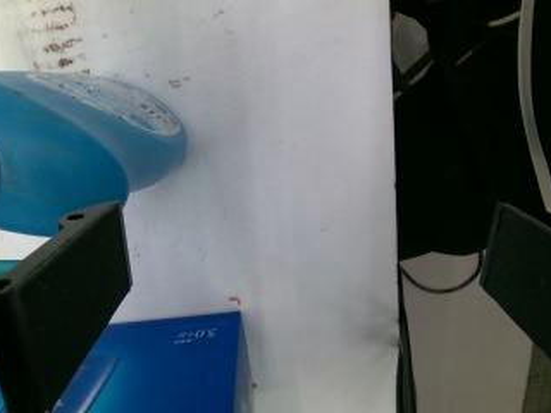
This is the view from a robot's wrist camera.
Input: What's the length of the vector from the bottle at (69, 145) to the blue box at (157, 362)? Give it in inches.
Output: 8.0 in
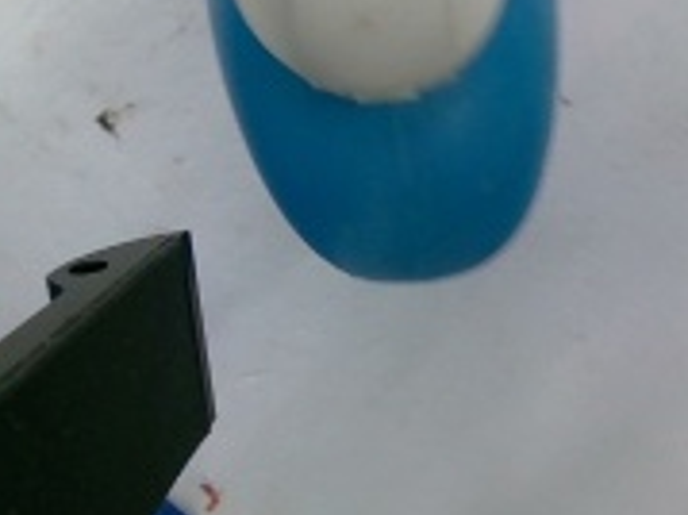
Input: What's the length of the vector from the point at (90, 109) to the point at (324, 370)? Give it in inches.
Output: 4.6 in
